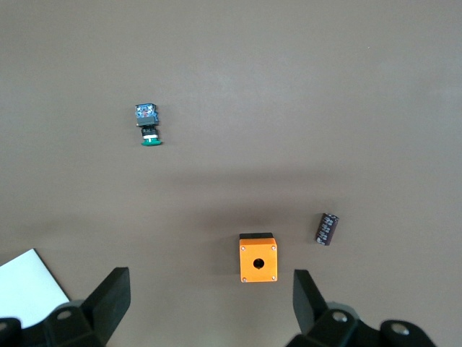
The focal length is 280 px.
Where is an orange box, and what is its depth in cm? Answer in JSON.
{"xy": [258, 257], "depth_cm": 54.5}
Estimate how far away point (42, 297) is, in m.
0.573
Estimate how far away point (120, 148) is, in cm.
57.2
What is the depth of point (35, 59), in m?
0.543
